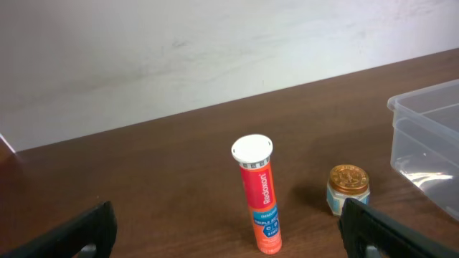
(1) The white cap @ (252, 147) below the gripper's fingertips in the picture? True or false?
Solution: False
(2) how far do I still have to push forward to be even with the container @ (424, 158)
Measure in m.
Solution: ~0.143 metres
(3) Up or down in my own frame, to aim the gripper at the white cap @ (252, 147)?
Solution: Down
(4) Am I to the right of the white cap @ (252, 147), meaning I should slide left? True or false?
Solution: False
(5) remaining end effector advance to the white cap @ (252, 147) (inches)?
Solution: ~3.4 inches
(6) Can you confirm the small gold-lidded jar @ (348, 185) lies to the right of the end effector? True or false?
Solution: True
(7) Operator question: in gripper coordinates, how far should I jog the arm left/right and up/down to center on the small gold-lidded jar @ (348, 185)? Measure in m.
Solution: 0.122 metres right, then 0.085 metres down
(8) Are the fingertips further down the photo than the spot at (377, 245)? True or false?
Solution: False
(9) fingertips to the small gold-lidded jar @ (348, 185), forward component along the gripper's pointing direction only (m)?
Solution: ~0.120 metres
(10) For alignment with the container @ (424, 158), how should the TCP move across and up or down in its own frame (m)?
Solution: 0.214 metres right, then 0.068 metres down
